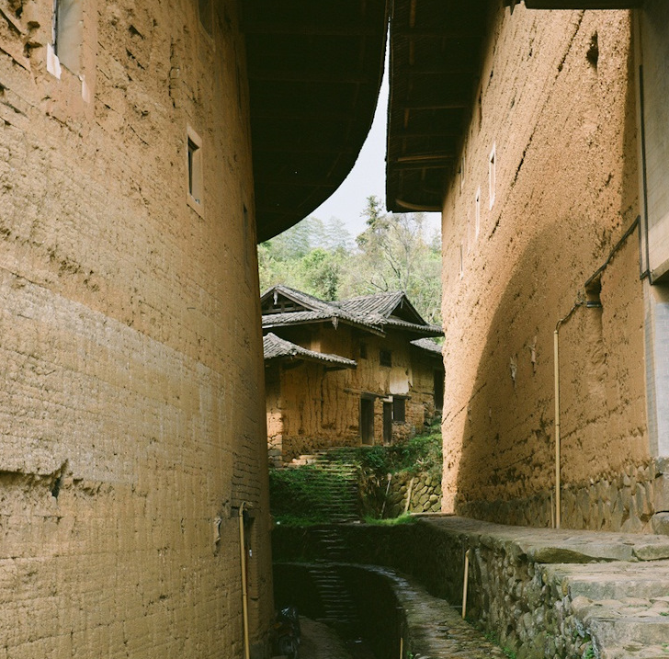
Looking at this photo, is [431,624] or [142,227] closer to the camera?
[142,227]

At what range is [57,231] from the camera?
5.99 metres

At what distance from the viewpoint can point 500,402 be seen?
46.5ft

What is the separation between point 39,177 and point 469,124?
42.4 ft

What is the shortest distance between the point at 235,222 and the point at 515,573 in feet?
18.9

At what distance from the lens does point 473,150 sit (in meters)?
17.0

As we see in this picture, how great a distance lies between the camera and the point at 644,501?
717 centimetres

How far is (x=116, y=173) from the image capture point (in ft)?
23.1

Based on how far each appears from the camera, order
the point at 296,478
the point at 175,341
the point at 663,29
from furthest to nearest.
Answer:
the point at 296,478 > the point at 175,341 > the point at 663,29

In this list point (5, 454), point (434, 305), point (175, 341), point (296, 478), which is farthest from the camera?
point (434, 305)

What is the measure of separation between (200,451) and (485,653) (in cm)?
321

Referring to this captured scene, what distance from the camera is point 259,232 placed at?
58.9 feet

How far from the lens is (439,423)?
35.7m

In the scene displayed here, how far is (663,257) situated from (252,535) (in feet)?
20.6

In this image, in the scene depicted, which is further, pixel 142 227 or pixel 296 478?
pixel 296 478

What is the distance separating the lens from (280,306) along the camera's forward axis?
32.4m

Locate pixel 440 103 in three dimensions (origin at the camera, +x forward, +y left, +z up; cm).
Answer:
(1760, -202, 431)

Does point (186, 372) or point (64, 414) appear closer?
point (64, 414)

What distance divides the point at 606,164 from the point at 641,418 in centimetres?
241

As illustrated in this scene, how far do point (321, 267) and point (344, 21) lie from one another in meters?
42.0

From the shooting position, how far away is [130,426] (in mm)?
6991

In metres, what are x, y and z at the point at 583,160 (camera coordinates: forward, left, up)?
(9.10, -2.47, 1.67)

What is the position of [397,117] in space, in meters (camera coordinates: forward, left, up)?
(17.63, -1.20, 4.05)
